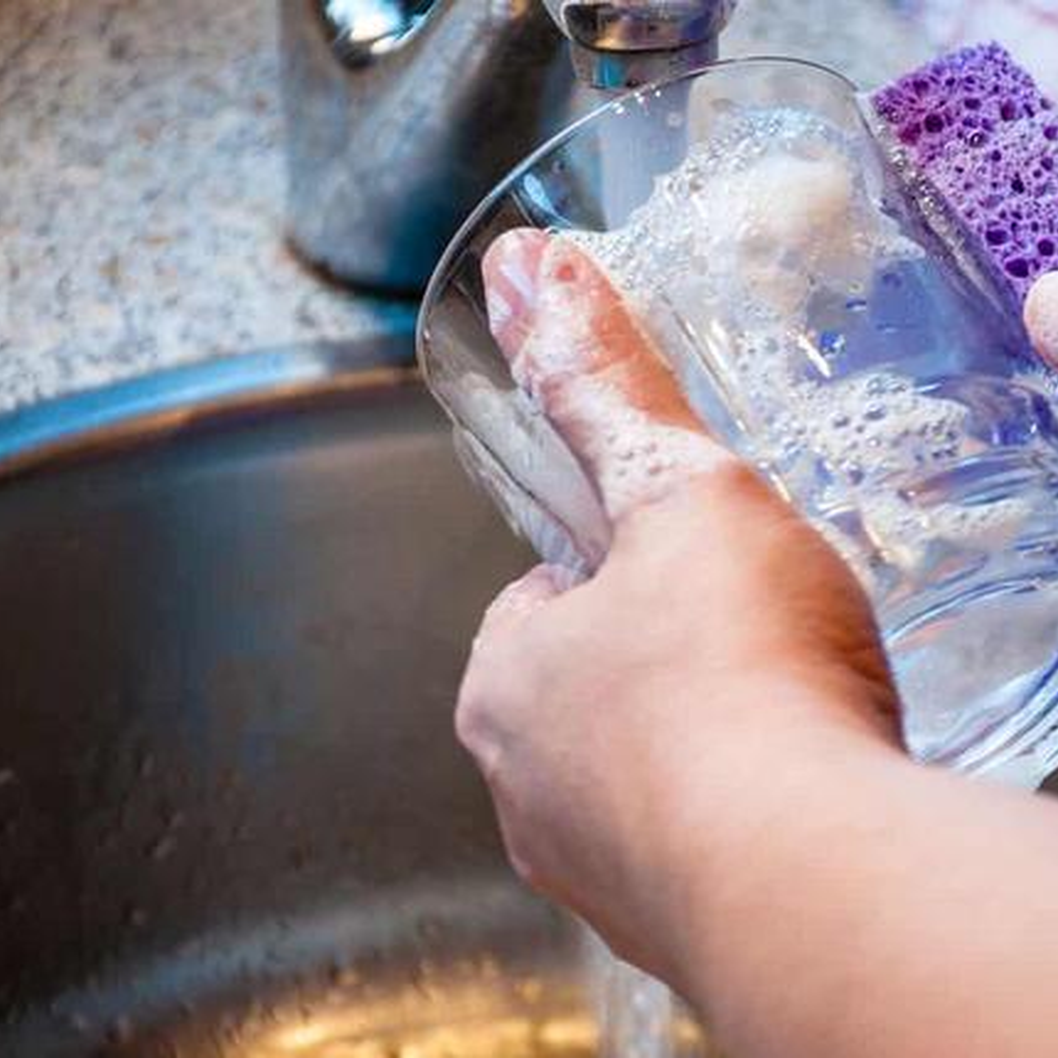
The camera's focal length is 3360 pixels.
Report the longest visible dimension of the glass rim.
A: 0.04 meters
B: 0.07 meters
C: 0.02 meters
Answer:
B
Estimate the true distance between the drinking glass at <832, 399> and the glass rim at <572, 134>.
A: 0.03 meters
B: 0.06 meters
C: 0.04 meters
Answer:
B
